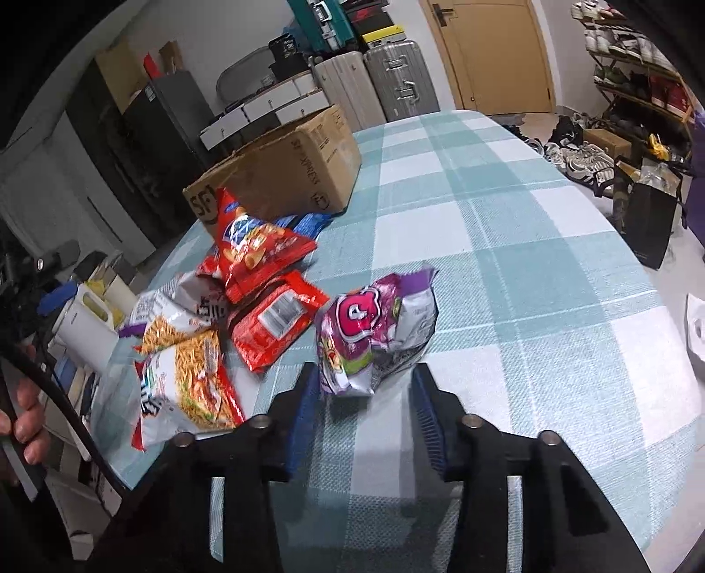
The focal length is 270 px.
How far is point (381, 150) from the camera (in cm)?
41.5
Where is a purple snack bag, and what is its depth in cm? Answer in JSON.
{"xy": [373, 331], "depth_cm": 11.7}
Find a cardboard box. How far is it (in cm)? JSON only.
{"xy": [302, 168], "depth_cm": 25.9}
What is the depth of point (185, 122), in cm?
151.3
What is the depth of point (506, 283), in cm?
16.5
